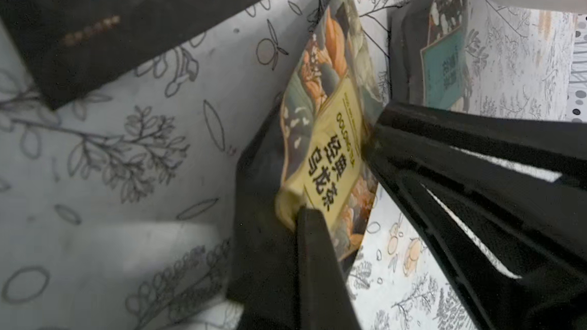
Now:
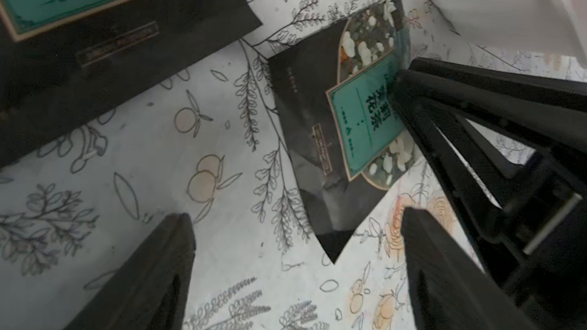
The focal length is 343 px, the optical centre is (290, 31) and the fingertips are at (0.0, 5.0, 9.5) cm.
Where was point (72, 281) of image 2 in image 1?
[166, 210]
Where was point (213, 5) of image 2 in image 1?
out of view
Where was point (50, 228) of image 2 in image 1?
[147, 154]
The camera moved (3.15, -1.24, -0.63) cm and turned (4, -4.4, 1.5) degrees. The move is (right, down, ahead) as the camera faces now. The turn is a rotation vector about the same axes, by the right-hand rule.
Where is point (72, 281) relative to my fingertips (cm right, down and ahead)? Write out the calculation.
Match in image 1: (166, 210)
Lens distortion: small
Corrected for the turn = (166, 210) rotated by (-4, 4.4, -1.5) degrees = (196, 240)
Disparity in x = 196 - 72 = 124 px
Pixels from centre = 196 - 290 = -94 px
Depth = (focal length · move right - pixels from centre · move ahead) / disparity = (343 · 3.15 - (-94) · (-0.63)) / 124 = (1080.45 - 59.22) / 124 = 1021.23 / 124 = 8.2 cm
Right of the camera ≈ -5.3 cm
Down from the camera ≈ 5.6 cm
Offset = (right, down, depth) - fingertips = (-5.3, 5.6, 8.2) - (0.0, 5.0, 9.5) = (-5.3, 0.6, -1.3) cm
Between the fingers? no
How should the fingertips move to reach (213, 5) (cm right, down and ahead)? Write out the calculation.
Match in image 1: out of view, so can't triangulate
Depth ≈ 10.2 cm
Right of the camera = (x - centre x) · depth / focal length = (213 - 290) · 10.2 / 343 = -2.3 cm
Down from the camera = (y - centre y) · depth / focal length = (5 - 31) · 10.2 / 343 = -0.8 cm
Offset = (right, down, depth) - fingertips = (-2.3, -0.8, 10.2) - (0.0, 5.0, 9.5) = (-2.3, -5.8, 0.7) cm
Between the fingers? no
